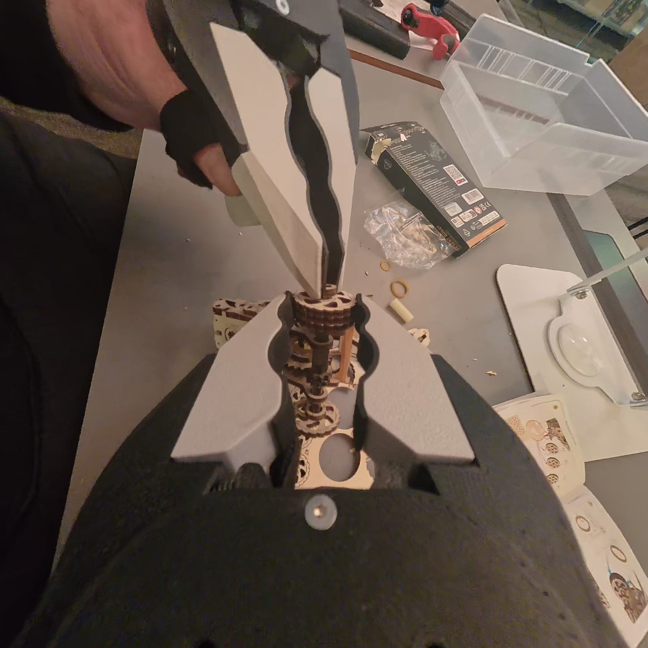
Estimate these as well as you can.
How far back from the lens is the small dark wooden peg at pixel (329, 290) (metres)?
Approx. 0.132 m.
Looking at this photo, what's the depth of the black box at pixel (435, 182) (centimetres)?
Approx. 32.7 cm.
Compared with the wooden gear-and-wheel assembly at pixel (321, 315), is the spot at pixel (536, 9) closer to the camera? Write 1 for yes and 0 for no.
0
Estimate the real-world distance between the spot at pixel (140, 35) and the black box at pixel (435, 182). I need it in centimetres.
Approx. 30.8 cm.
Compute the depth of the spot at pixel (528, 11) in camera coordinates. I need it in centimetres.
Approx. 309.5 cm.
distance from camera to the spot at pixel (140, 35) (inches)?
Approx. 4.1 in.
